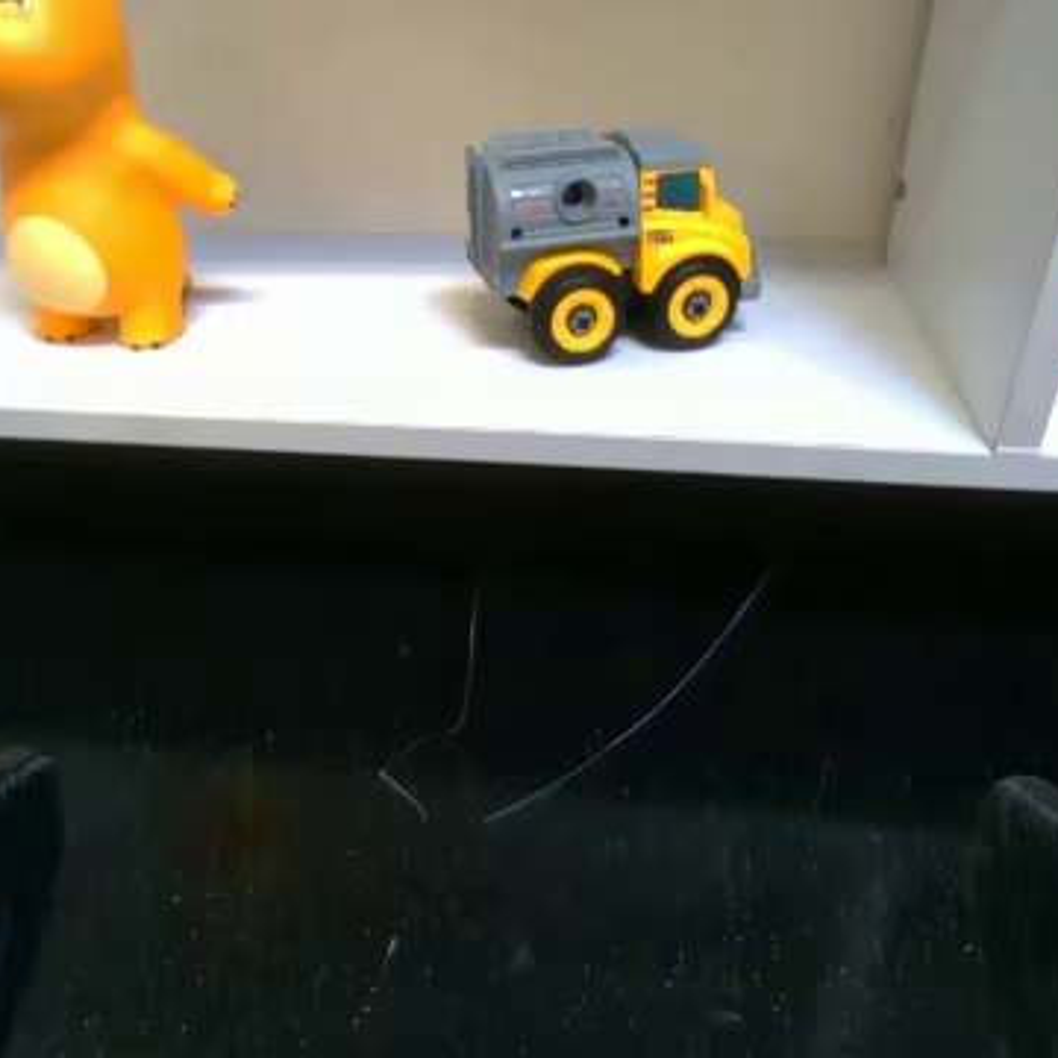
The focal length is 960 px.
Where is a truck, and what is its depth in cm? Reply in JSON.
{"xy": [609, 236], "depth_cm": 31.6}
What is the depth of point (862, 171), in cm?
41.4
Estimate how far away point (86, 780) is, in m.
0.304
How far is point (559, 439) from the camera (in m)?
0.297
